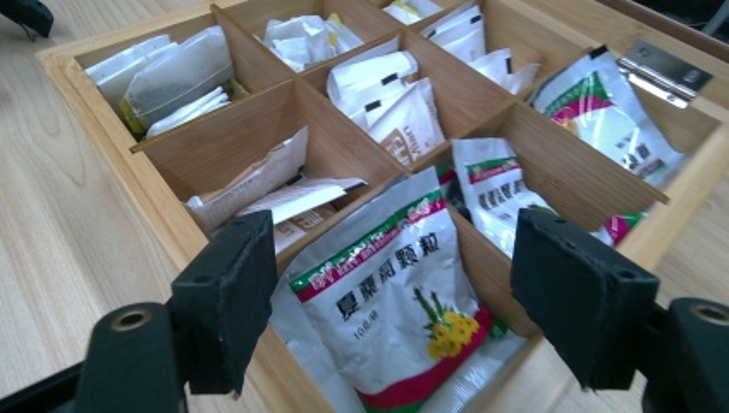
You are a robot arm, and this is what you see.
Straight-line distance, the white sachet at pixel (391,298) to pixel (332,252)? Tell me briefly. Somewhere around 1.0 inches.
Is the white sachet at pixel (391,298) farther from the camera than pixel (336,133)? Yes or no? no
Measure how far pixel (208,288) and pixel (45,155) are from each other. Tell me briefly. About 9.3 inches.
Farther one, pixel (208,288) or pixel (568,164)? Answer in a sentence. It's pixel (568,164).
Need depth of pixel (67,76) from the camera. Answer in a sentence. It's about 6.1 inches away.
What's the camera depth reading for pixel (332,252)? Answer in a sentence. Pixel (332,252) sits about 4.5 inches away.
